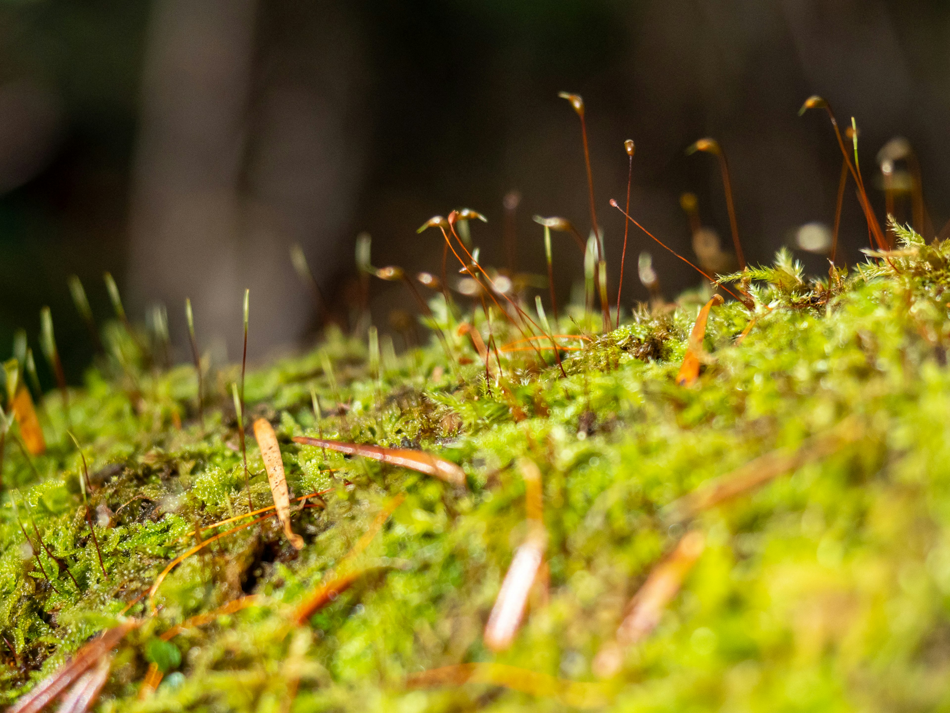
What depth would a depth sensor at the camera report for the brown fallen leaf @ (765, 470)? Looks like 40 mm.
